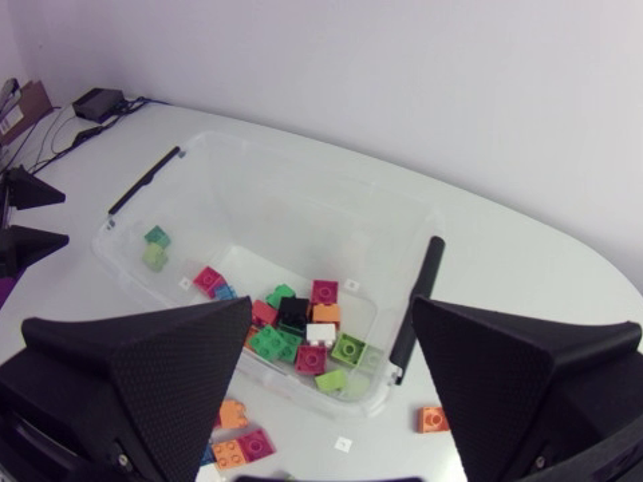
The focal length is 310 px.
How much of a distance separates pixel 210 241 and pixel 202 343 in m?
0.34

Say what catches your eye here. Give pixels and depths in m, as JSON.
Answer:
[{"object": "container", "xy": [308, 181], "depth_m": 0.293}]

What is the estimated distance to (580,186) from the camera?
1.268 feet

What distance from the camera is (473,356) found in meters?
0.07

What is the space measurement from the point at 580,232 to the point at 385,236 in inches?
18.71

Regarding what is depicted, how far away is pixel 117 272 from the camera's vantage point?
21.3 centimetres

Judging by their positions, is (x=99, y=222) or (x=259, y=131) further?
(x=259, y=131)

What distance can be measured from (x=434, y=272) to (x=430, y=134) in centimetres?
36.1

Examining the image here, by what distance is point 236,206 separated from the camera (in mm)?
372

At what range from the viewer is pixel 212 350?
7.7cm

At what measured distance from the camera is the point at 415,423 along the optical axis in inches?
11.50

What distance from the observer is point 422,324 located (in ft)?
0.33

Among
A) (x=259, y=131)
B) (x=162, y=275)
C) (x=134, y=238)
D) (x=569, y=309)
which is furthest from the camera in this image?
(x=259, y=131)

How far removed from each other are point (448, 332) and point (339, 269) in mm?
281

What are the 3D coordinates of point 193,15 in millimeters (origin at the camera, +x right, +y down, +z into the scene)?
(-285, -480, 481)

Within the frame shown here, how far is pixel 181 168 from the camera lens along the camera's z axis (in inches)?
11.99

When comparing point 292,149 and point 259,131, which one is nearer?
point 292,149

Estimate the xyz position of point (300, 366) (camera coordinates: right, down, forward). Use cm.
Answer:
(-2.4, 13.8, 31.5)
